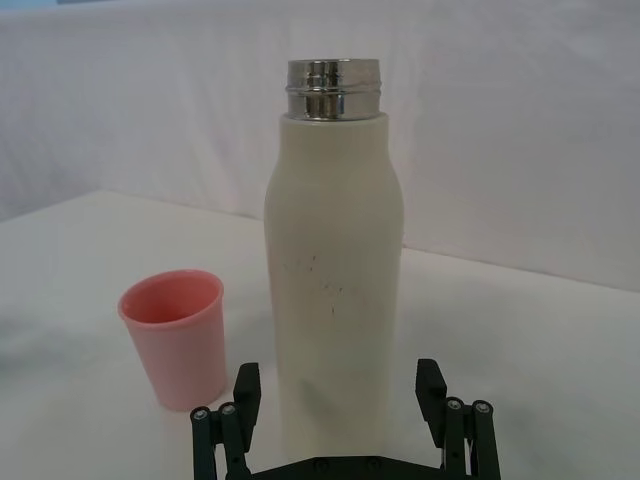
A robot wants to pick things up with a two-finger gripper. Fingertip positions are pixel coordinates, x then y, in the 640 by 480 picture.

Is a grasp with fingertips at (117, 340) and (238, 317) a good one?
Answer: Yes

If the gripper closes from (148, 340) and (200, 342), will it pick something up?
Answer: No

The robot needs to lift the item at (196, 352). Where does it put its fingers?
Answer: [[110, 347], [242, 312]]

